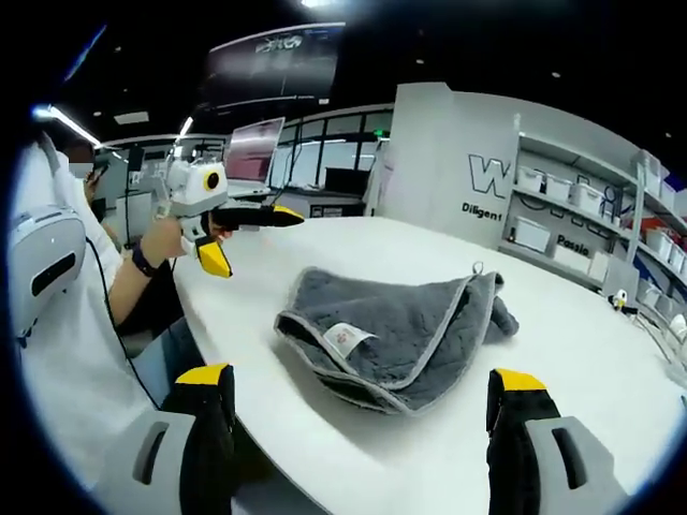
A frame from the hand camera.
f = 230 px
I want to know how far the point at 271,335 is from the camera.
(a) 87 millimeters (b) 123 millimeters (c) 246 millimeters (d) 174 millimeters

c

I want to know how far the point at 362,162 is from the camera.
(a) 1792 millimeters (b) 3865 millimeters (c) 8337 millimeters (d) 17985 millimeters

b

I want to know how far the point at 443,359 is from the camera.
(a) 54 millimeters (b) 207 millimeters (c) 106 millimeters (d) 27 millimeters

b

